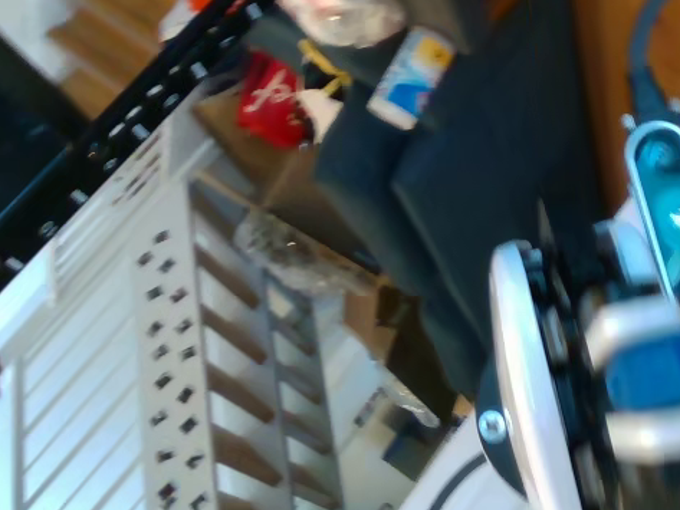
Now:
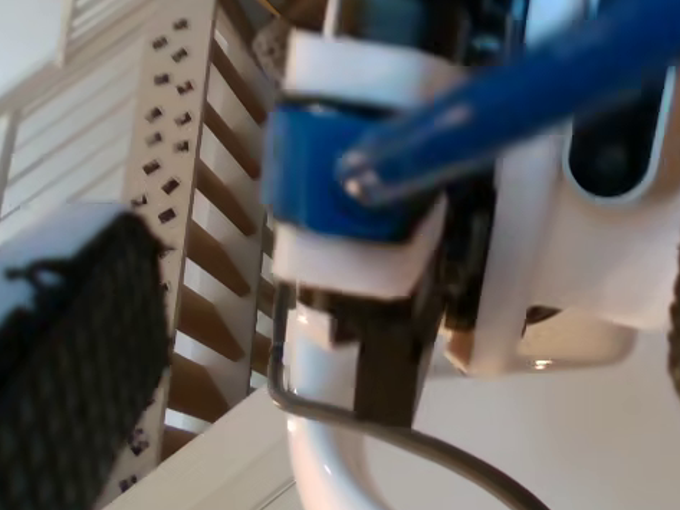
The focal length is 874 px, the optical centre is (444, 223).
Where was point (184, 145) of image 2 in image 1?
[190, 351]
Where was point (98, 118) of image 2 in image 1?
[100, 346]
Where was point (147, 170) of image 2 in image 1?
[159, 384]
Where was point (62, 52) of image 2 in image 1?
[53, 291]
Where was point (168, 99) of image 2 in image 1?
[165, 311]
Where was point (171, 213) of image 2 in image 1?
[191, 420]
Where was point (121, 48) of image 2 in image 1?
[109, 273]
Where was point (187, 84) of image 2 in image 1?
[180, 291]
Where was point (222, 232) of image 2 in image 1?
[242, 425]
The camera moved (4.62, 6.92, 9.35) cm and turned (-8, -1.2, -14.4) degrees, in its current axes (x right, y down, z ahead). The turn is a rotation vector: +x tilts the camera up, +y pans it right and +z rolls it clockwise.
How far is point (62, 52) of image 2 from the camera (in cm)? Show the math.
Same point in image 1: (53, 291)
Lens distortion: small
With the camera's turn undone = (53, 291) rotated by (8, 1.2, 14.4) degrees = (83, 73)
Parallax in x = 83 - 62 = 21 px
Pixels from centre = 83 - 444 = -361 px
Depth = (focal length * move right - pixels from centre * move ahead) / parallax = (874 * 4.62 - (-361) * 9.35) / 21 = (4037.88 - (-3375.35)) / 21 = 7413.23 / 21 = 353.0 cm
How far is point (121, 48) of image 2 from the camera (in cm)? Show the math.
Same point in image 1: (109, 273)
Lens distortion: small
With the camera's turn undone = (109, 273) rotated by (8, 1.2, 14.4) degrees = (140, 69)
Parallax in y = 69 - 48 = 21 px
Pixels from centre = 69 - 223 = -154 px
Depth = (focal length * move down - pixels from centre * move ahead) / parallax = (874 * 6.92 - (-154) * 9.35) / 21 = (6048.08 - (-1439.9)) / 21 = 7487.98 / 21 = 356.6 cm
